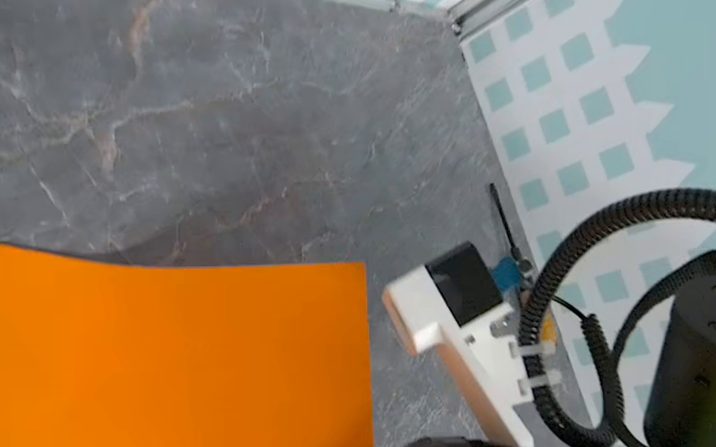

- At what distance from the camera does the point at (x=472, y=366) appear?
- 0.264 meters
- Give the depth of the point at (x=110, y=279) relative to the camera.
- 0.295 meters
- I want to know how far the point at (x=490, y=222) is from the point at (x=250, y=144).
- 0.296 meters
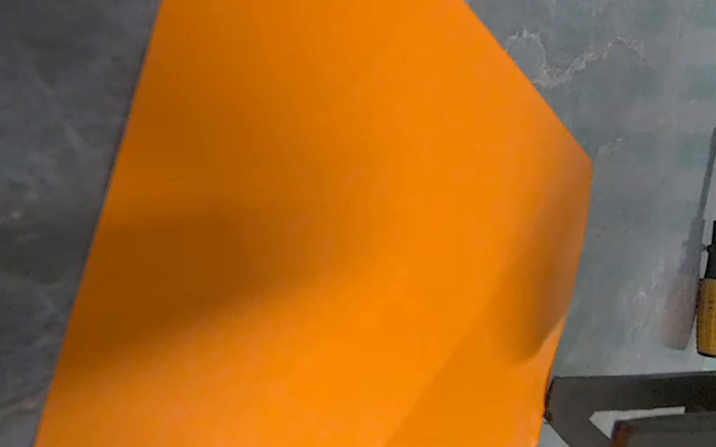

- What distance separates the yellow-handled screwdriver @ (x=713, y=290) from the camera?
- 0.463 meters
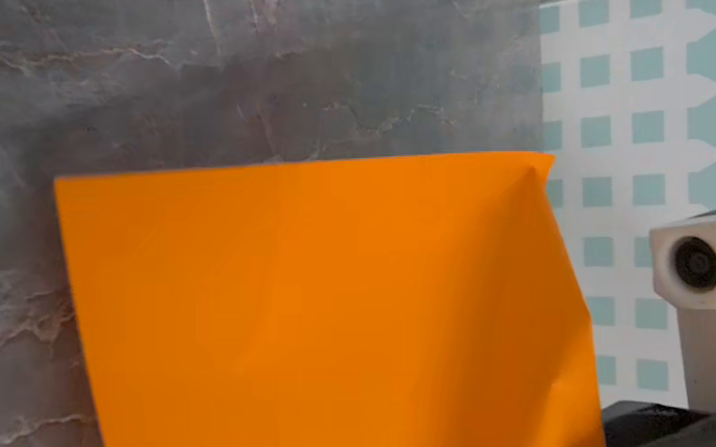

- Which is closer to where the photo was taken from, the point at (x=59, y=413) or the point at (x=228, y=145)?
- The point at (x=59, y=413)
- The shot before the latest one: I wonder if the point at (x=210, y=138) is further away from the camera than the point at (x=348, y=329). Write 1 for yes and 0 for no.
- 0
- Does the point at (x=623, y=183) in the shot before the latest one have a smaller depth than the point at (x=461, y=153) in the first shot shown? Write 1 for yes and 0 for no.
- 1
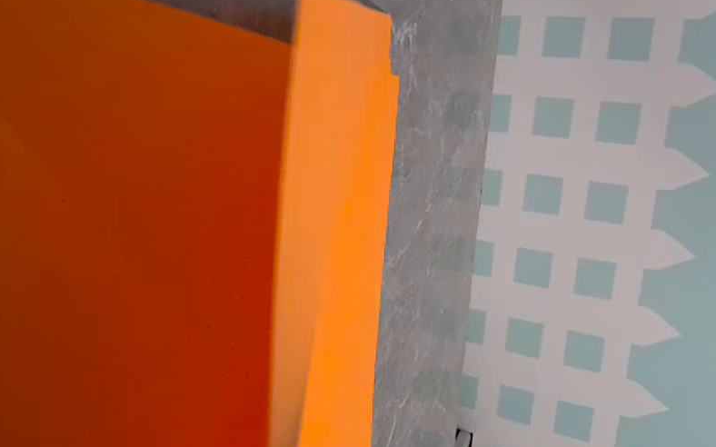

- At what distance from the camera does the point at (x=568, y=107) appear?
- 0.504 meters
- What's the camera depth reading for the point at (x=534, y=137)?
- 0.517 meters
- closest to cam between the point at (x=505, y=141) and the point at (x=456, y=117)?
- The point at (x=456, y=117)
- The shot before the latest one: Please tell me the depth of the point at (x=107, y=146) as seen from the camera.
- 0.150 meters
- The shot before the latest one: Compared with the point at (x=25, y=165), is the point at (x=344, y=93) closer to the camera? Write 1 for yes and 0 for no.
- 0
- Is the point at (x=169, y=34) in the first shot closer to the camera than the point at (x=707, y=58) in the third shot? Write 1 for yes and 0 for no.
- 1
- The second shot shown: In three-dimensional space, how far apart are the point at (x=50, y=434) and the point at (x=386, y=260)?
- 0.077 meters
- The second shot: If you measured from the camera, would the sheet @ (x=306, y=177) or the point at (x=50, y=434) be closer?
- The point at (x=50, y=434)
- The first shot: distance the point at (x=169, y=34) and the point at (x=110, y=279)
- 0.156 meters
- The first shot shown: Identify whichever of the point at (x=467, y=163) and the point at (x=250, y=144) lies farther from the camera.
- The point at (x=467, y=163)
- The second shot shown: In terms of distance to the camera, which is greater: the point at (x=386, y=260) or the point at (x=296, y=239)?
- The point at (x=386, y=260)
